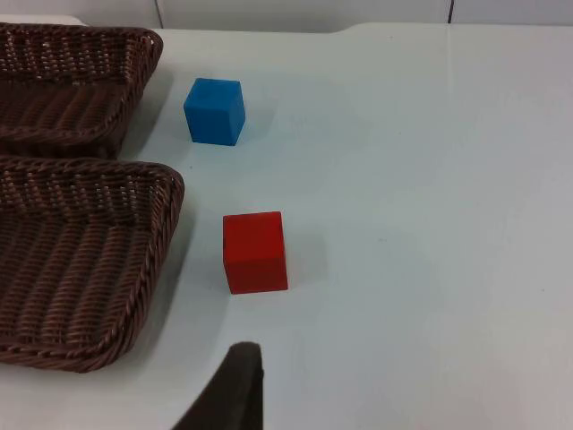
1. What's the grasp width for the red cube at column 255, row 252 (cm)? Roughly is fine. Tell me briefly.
5 centimeters or so.
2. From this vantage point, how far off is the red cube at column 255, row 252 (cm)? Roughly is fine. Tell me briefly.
43 centimeters.
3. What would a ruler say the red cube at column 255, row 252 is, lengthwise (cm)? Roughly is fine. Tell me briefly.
Approximately 7 centimeters.
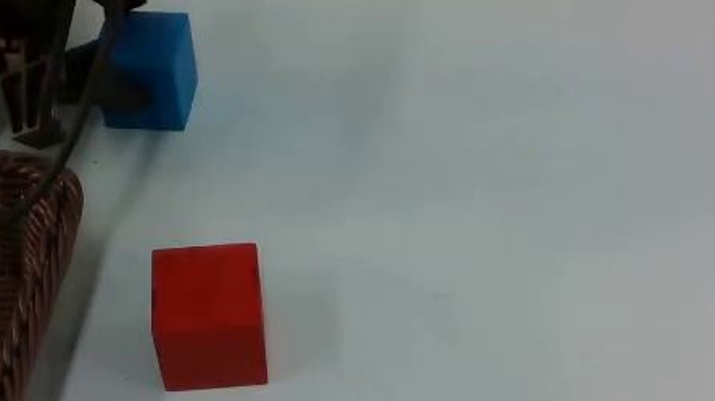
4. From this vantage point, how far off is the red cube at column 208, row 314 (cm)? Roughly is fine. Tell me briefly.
43 centimeters.
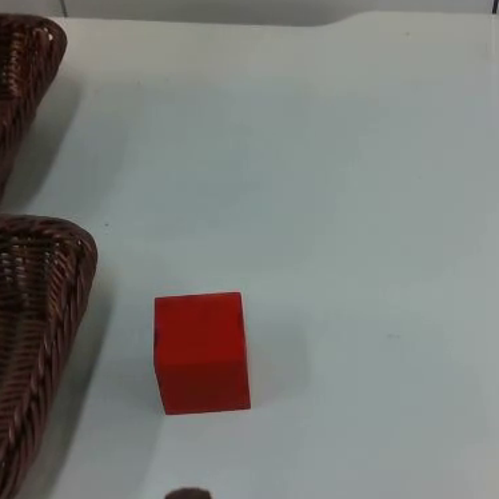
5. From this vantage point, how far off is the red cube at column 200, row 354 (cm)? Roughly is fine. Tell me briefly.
43 centimeters.
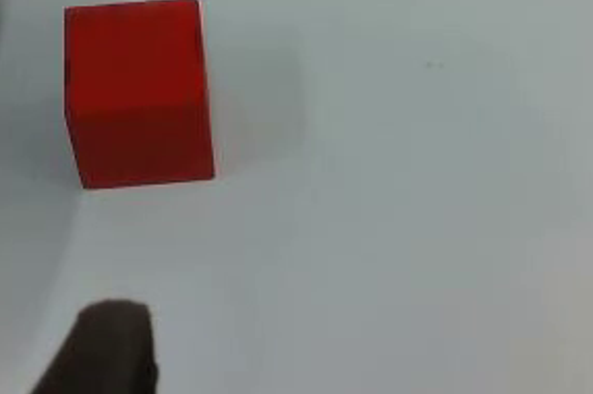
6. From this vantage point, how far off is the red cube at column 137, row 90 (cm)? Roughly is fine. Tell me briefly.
43 centimeters.
